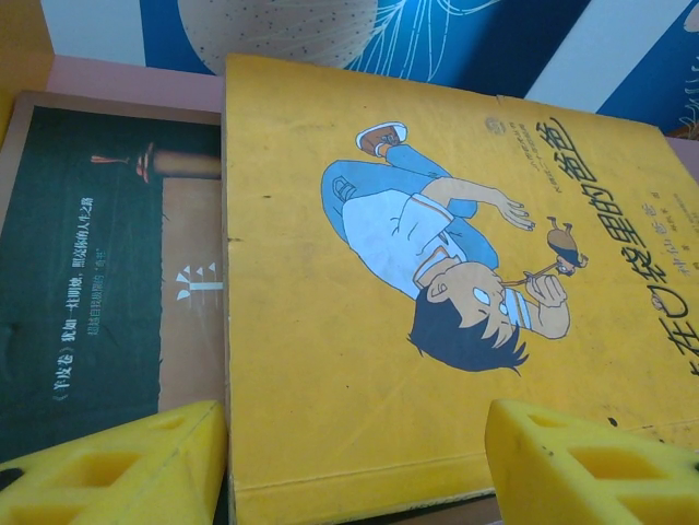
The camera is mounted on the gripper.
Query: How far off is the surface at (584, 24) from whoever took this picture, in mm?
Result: 449 millimetres, roughly.
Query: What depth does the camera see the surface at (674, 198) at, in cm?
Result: 19.3 centimetres from the camera.
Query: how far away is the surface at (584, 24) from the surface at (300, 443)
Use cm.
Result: Estimated: 52.7 centimetres.
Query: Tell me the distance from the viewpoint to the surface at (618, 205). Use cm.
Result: Around 17.6 centimetres.
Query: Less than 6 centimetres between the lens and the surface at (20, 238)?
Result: no
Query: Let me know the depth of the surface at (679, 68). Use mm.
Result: Maybe 530 millimetres.
